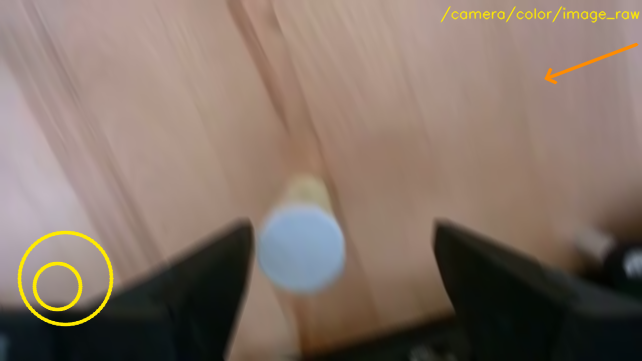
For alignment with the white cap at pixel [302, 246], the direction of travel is left.
